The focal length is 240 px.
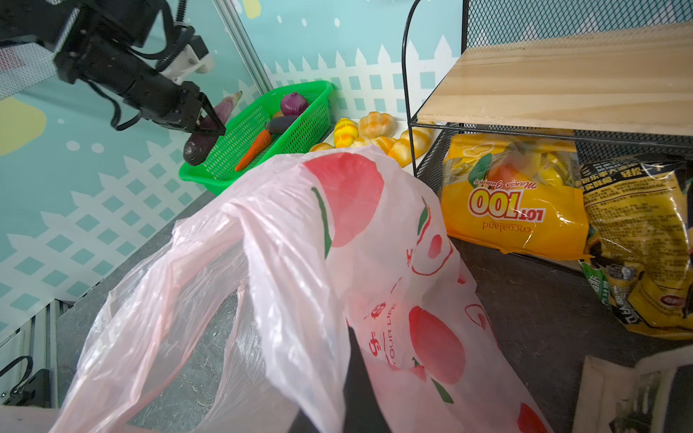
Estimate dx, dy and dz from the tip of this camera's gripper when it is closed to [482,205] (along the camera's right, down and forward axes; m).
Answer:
(0.152, -0.052, 0.164)

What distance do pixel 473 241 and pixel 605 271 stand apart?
0.335 feet

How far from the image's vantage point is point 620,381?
20.0cm

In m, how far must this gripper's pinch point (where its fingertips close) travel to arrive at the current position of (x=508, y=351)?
0.234

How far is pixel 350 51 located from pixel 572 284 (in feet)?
1.740

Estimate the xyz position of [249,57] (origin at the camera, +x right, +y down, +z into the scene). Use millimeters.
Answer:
(-271, -417, 723)

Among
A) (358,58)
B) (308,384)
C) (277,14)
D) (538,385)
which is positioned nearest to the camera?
(308,384)

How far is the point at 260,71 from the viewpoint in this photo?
752 mm

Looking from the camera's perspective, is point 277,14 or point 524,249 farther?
point 277,14

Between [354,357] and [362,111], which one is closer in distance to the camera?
[354,357]

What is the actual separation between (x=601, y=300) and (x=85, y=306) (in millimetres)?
828

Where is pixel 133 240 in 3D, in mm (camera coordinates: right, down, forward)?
(-548, 84, 641)

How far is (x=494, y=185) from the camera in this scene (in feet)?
0.858

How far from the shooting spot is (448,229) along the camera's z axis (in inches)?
10.51

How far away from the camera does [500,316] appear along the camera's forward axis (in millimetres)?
258

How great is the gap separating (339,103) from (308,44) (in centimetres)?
14.5

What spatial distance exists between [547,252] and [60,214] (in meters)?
0.866

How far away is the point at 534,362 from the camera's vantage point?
0.226 m

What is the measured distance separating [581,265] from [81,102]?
2.850ft

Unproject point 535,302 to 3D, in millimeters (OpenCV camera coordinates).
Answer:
(205, 94, 255)

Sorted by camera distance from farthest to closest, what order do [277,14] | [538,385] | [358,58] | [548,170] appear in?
1. [277,14]
2. [358,58]
3. [548,170]
4. [538,385]

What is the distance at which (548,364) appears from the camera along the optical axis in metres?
0.222

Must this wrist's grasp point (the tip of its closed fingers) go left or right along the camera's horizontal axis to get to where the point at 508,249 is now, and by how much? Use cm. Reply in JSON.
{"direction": "right", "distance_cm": 17.2}

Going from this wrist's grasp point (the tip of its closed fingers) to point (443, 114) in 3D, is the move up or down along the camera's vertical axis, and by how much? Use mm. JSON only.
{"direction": "up", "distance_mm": 135}

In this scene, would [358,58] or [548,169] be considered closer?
[548,169]

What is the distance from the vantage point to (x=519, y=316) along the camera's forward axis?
0.252 metres

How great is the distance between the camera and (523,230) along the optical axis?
0.794 ft
